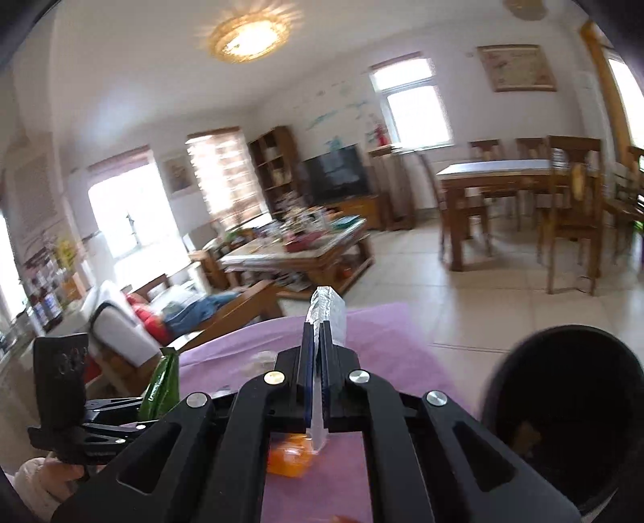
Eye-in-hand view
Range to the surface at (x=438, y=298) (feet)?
5.2 ft
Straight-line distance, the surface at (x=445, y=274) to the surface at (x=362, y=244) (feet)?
2.8 ft
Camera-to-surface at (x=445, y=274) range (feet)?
6.0 ft
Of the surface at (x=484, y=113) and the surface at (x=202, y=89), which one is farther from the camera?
the surface at (x=202, y=89)
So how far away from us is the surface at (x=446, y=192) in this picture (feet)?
5.2 ft
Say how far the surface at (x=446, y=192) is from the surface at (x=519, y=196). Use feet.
5.1 ft
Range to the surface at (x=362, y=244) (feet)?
7.7 ft
